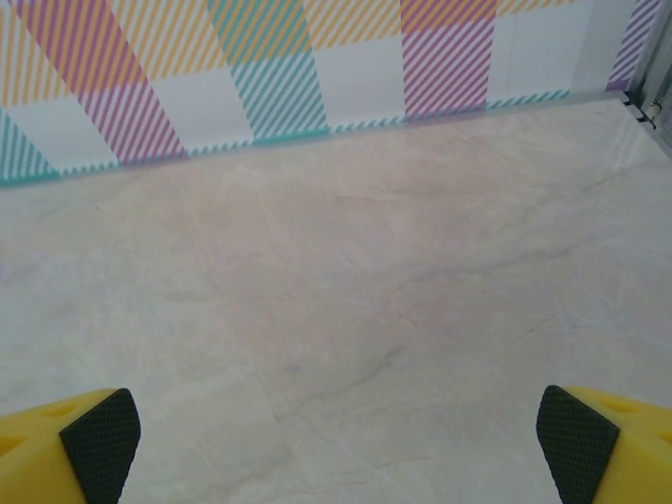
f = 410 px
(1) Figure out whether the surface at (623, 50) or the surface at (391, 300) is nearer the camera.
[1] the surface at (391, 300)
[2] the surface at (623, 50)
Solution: 1
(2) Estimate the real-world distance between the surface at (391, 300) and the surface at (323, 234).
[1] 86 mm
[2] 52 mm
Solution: 1
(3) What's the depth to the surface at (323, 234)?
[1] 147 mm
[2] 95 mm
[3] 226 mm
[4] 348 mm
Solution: 4
